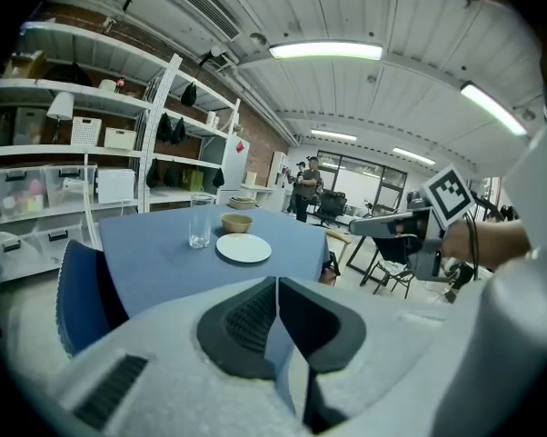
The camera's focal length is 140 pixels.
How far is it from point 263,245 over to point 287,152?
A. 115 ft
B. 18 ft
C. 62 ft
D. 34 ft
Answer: B
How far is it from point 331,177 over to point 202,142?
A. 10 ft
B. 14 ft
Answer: B
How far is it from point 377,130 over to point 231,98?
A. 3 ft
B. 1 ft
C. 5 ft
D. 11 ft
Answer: D
